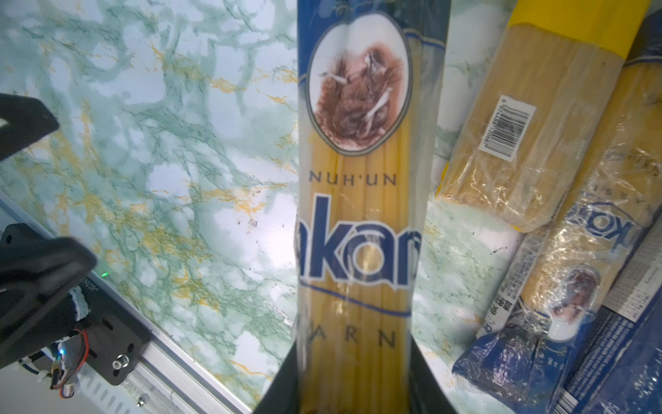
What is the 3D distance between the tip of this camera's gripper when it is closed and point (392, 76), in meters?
0.089

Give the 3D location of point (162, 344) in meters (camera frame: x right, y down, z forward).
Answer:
(-0.207, 0.148, 0.254)

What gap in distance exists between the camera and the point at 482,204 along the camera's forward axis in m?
0.171

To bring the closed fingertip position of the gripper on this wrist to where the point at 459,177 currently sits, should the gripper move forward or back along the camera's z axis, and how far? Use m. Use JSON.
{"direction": "forward", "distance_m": 0.078}

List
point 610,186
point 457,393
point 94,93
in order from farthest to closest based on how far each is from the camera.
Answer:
1. point 94,93
2. point 457,393
3. point 610,186

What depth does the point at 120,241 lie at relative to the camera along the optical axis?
25.0cm

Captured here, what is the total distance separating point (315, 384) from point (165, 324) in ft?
0.932

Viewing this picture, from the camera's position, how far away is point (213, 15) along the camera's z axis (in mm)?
217

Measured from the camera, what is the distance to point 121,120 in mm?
238

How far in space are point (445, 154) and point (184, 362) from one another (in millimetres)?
338

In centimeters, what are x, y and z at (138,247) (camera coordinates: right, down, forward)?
(-22.8, 4.7, 24.8)

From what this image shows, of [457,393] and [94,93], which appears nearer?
[457,393]

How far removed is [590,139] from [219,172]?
30.4 cm

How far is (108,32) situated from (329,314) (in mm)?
348

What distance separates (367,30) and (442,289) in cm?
20.5

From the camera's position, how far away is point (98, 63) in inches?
9.30

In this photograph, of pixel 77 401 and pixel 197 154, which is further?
pixel 77 401

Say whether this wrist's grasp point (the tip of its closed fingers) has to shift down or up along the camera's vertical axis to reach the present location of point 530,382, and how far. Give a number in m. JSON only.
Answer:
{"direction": "down", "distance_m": 0.076}

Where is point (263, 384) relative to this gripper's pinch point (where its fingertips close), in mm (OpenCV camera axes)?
(-90, 131, 148)

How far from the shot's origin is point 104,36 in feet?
0.765

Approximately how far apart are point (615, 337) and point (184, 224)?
1.255 feet

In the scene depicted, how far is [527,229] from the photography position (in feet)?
0.562

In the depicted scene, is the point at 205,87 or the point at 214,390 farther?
the point at 214,390

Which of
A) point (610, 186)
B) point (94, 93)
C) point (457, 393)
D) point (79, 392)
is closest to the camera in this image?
point (610, 186)

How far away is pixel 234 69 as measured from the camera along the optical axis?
21.9cm

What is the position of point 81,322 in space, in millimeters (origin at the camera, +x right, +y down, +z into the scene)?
(-294, 124, 252)

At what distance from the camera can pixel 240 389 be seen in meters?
0.247
